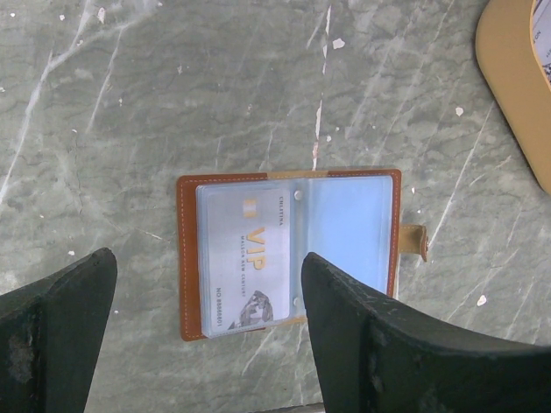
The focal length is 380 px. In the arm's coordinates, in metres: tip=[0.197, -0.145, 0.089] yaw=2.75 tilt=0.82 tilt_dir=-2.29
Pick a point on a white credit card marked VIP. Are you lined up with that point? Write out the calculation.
White credit card marked VIP: at (248, 213)
Where the gripper would land if lowered straight down: (168, 224)
Gap right in the image ≈ 0.046 m
Gap up in the image ≈ 0.006 m
Image right, in the arm's axes = (cos(yaw), sin(yaw)) = (cos(2.75), sin(2.75)) = (-0.924, 0.382)
Image up, in the arm's axes = (-sin(yaw), cos(yaw)) = (-0.382, -0.924)
Move = gap right × image right + gap up × image up = 0.046 × (-0.924, 0.382) + 0.006 × (-0.382, -0.924) = (-0.045, 0.012) m
Target = tip + move = (0.197, -0.145) + (-0.045, 0.012) = (0.152, -0.133) m
Distance to move = √((-0.045)² + 0.012²) = 0.047 m
Lined up (within 0.02 m)? 0.047 ≥ 0.02, so no
